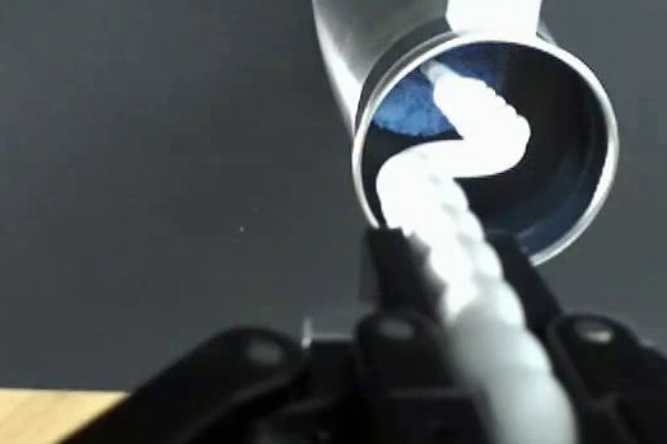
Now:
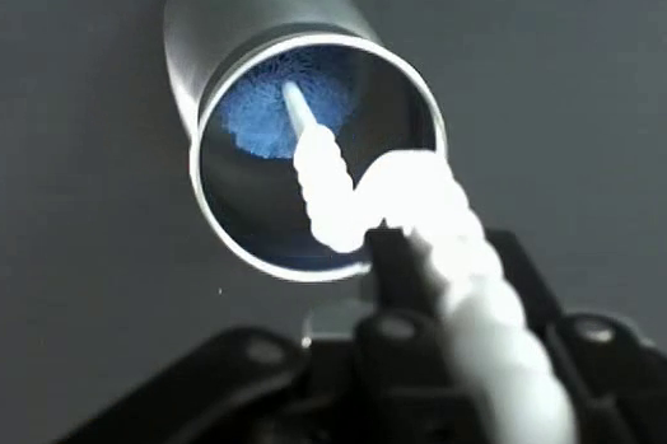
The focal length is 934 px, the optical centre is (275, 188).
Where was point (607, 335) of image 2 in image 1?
on the gripper
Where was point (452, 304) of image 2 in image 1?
moved
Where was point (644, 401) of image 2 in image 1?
on the gripper
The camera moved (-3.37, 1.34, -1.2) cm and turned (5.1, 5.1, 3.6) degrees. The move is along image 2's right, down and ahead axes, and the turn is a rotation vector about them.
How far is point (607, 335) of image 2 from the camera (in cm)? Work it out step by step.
Same point in image 1: it moves with the camera, so can't triangulate
Estimated depth: about 12.8 cm
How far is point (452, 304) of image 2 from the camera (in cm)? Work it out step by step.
Same point in image 1: it moved, so can't triangulate
Estimated depth: about 13.9 cm
